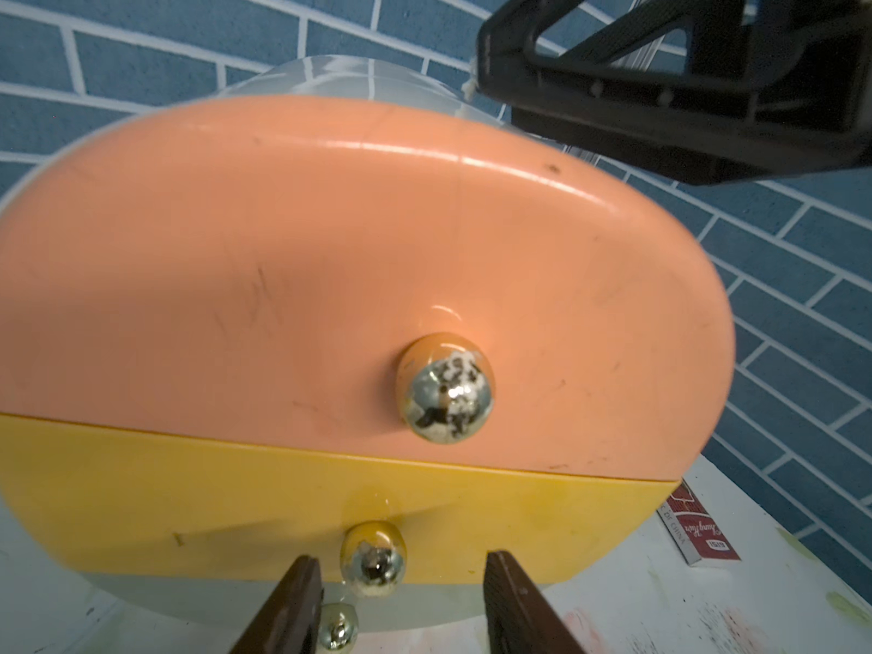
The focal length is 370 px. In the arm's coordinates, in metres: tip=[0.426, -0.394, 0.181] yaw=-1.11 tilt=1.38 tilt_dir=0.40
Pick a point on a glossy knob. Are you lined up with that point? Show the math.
Glossy knob: at (446, 382)
Going straight down, the gripper lands at: (383, 591)
Offset right in the picture ≈ -0.005 m (measured in the arm's xy plane; from this camera angle, the point appears right of the landing spot)
Offset up in the picture ≈ 0.009 m
Picture right, in the arm's axes = (cos(yaw), sin(yaw)) = (cos(-1.11), sin(-1.11)) = (0.445, -0.896)
Picture up, in the arm's axes = (-sin(yaw), cos(yaw)) = (0.896, 0.445)
Move = offset right · picture right + offset up · picture up = -0.005 · (0.445, -0.896) + 0.009 · (0.896, 0.445) = (0.006, 0.008) m
New position = tip + move = (0.426, -0.394) + (0.006, 0.008) = (0.432, -0.386) m
Length of the move = √(0.006² + 0.008²) = 0.010 m
Lined up (within 0.02 m)? 0.010 < 0.02, so yes
